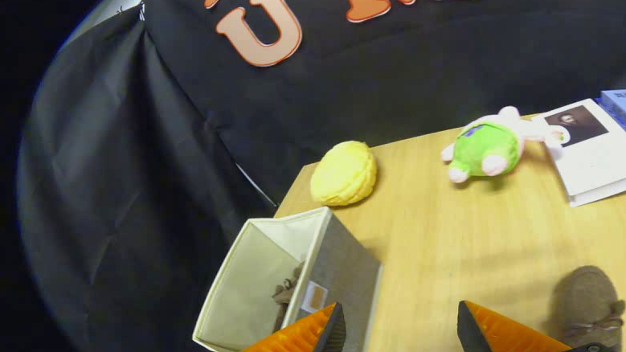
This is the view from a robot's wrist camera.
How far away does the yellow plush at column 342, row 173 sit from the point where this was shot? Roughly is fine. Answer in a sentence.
The estimated depth of the yellow plush at column 342, row 173 from the camera is 0.55 metres.

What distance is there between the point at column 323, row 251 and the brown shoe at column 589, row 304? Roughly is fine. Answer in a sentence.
distance from the point at column 323, row 251 to the brown shoe at column 589, row 304 is roughly 0.31 metres

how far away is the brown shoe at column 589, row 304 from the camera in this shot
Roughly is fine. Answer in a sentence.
Looking through the camera, the brown shoe at column 589, row 304 is about 0.11 metres away.

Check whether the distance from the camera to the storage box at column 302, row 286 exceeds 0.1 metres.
yes

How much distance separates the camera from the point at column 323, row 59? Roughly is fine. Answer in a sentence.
The photo places the point at column 323, row 59 at a depth of 0.69 metres.

